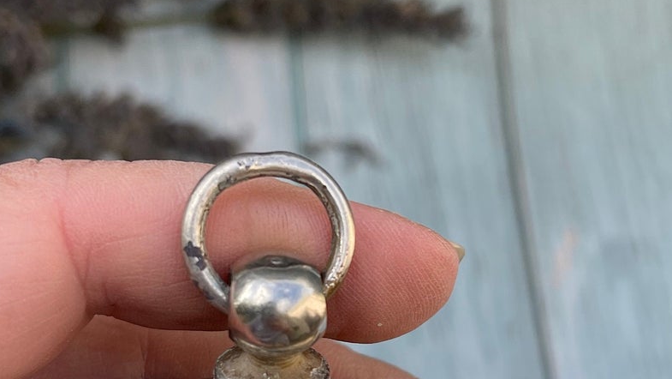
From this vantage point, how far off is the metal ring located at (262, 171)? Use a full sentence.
The depth of the metal ring located at (262, 171) is 0.159 m.
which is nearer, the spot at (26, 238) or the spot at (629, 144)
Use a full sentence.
Of the two, the spot at (26, 238) and the spot at (629, 144), the one nearest the camera is the spot at (26, 238).
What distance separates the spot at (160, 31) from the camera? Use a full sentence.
The camera depth at the spot at (160, 31) is 0.256 m.
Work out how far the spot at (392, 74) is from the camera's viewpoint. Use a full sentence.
The spot at (392, 74) has a depth from the camera of 0.261 m.
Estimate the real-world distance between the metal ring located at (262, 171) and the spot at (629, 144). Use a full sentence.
The direct distance between the metal ring located at (262, 171) and the spot at (629, 144) works out to 0.115 m.
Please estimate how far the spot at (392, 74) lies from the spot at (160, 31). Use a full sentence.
The distance separating the spot at (392, 74) and the spot at (160, 31) is roughly 0.035 m.
